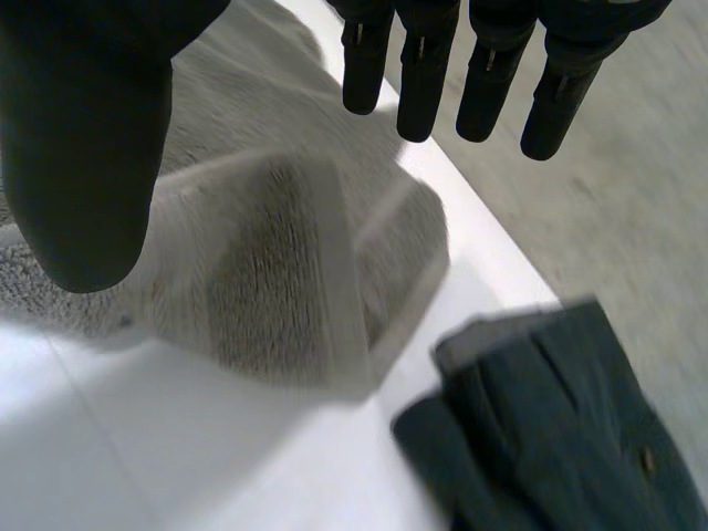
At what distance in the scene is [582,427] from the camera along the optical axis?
0.795 feet

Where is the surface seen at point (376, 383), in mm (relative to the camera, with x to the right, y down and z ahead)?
(16, 72, 257)

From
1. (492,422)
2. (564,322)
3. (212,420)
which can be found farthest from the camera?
(564,322)

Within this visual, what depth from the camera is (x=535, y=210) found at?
0.570 meters

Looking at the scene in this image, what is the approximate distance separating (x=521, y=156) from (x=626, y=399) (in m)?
0.342

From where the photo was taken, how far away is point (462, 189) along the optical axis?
22.62 inches

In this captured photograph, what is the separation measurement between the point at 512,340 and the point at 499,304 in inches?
7.21

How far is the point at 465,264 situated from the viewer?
434 mm

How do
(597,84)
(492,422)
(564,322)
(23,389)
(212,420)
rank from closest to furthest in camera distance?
(23,389)
(212,420)
(492,422)
(564,322)
(597,84)

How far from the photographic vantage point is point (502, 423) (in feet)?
0.760

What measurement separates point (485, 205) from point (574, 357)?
1.114ft

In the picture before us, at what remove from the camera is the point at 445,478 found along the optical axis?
221 mm

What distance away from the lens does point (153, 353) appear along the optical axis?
0.183 metres

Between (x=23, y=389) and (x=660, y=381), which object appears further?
(x=660, y=381)

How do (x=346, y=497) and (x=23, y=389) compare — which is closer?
(x=23, y=389)

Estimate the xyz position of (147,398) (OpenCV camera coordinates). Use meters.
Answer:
(-0.080, 0.054, 0.172)

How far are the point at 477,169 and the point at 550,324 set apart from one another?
347mm

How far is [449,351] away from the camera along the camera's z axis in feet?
0.958

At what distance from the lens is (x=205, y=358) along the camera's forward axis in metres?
0.198

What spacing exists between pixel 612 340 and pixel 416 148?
318mm

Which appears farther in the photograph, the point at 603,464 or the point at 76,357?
the point at 603,464

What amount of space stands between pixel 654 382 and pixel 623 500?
399 millimetres

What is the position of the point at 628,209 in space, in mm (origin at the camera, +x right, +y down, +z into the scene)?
(331, -62, 513)
